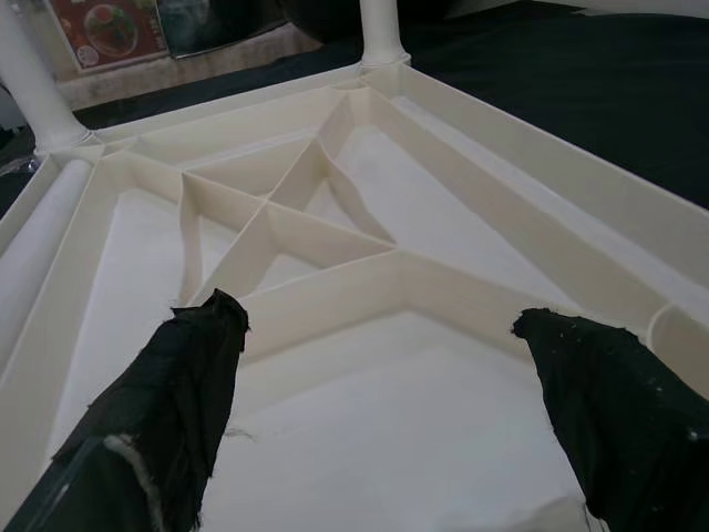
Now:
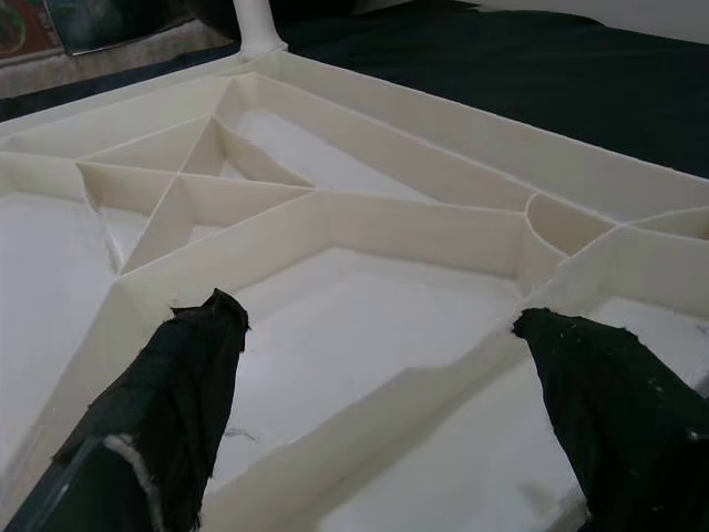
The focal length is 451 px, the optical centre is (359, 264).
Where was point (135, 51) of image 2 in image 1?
[231, 54]
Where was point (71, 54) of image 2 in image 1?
[174, 57]
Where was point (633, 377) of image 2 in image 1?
on the gripper
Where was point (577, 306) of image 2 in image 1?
out of view
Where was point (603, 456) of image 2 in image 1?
on the gripper
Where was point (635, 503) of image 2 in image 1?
on the gripper
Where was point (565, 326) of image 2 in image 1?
on the gripper
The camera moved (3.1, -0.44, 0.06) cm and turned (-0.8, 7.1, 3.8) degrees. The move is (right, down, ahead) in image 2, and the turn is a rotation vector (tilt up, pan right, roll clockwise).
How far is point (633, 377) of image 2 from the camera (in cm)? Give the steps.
Match in image 1: it moves with the camera, so can't triangulate
Estimated depth ~ 6.7 cm
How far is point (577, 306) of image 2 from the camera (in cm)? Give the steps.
Match in image 1: out of view, so can't triangulate
Estimated depth ~ 16.3 cm
